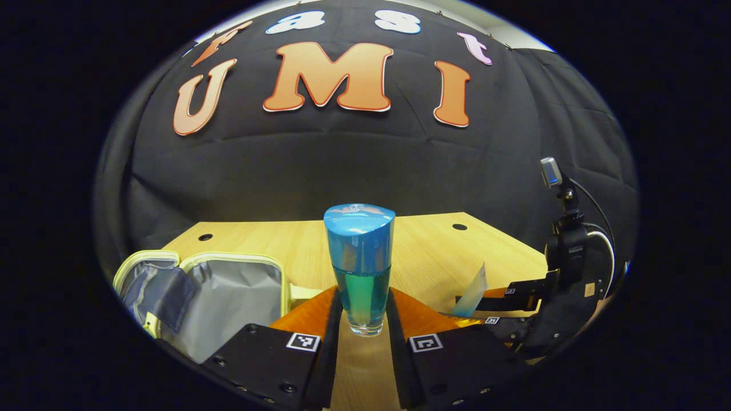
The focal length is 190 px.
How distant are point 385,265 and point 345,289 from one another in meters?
0.034

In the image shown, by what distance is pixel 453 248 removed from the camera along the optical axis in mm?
462

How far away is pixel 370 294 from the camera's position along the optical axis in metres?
0.105

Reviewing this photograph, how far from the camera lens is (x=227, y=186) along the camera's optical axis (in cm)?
51.1

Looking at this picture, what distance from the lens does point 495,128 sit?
1.861 feet

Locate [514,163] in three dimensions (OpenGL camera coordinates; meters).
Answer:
(0.763, 0.265, -0.674)

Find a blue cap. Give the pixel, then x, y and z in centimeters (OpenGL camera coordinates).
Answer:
[359,264], at (-0.3, -3.3, -9.2)

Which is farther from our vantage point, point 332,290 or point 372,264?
point 332,290

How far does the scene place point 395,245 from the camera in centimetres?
49.1

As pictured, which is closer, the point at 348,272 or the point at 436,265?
the point at 348,272

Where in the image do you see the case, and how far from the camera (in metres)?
(228, 297), 0.238 metres

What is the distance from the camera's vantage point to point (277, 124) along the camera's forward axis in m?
0.462

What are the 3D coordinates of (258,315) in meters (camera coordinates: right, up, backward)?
(-0.176, -0.199, -0.215)

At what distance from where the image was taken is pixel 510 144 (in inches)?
24.08

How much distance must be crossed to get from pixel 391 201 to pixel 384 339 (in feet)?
1.753

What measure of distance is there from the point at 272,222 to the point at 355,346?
1.868ft

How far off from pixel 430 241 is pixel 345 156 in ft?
1.295

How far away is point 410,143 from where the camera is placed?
577 mm
